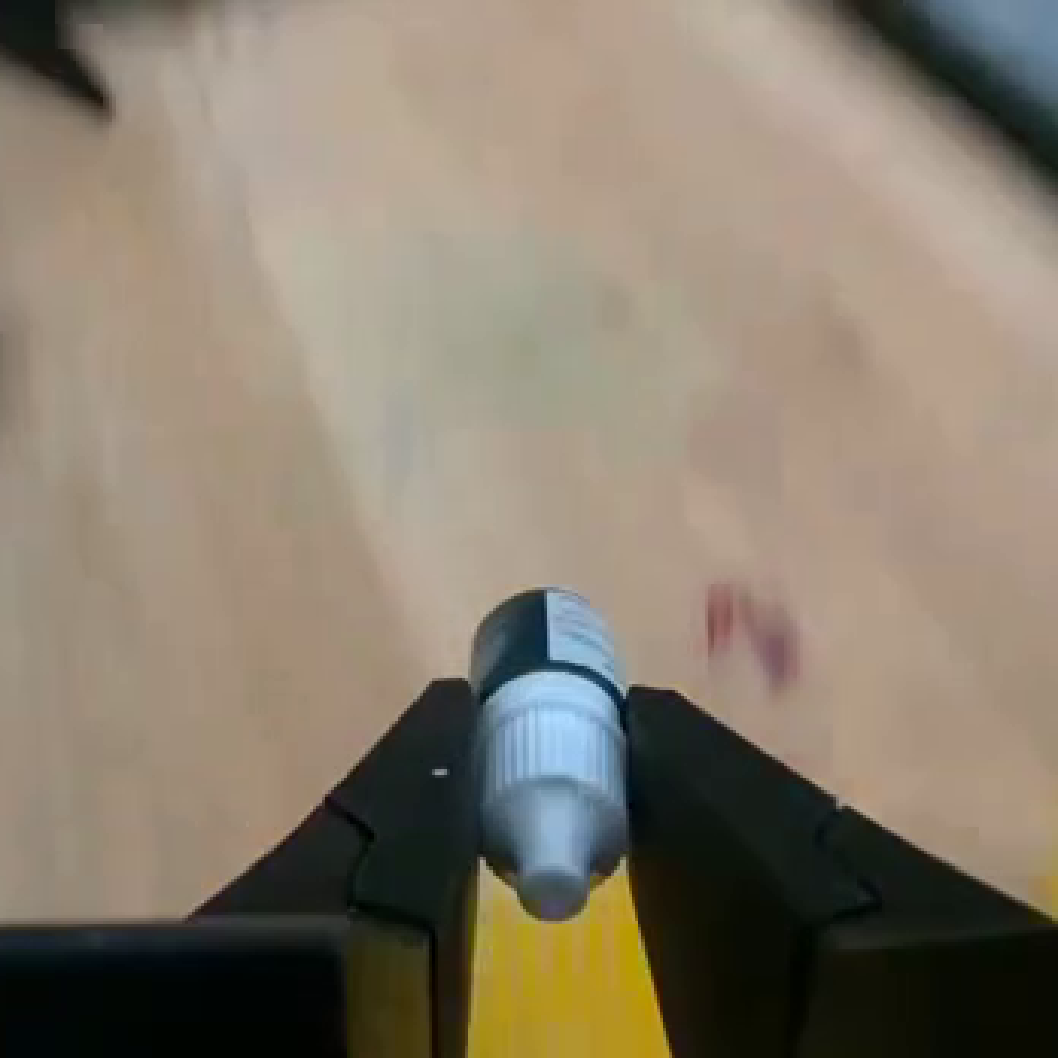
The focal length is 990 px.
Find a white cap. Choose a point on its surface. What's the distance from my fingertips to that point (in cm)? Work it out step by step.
Where the fingertips would meet: pixel (545, 721), depth ≈ 10.9 cm
White cap: pixel (542, 715), depth ≈ 10.0 cm
Ahead = object depth - fingertip depth = 10.0 - 10.9 = -0.9 cm
Right of the fingertips ≈ -0.1 cm
Down from the fingertips ≈ -0.2 cm
Distance = √(ahead² + right² + down²) = √((-0.9)² + (-0.1)² + (-0.2)²) = 0.9 cm
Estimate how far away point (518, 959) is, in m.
0.231
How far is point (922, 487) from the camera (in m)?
0.309
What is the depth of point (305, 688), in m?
0.280
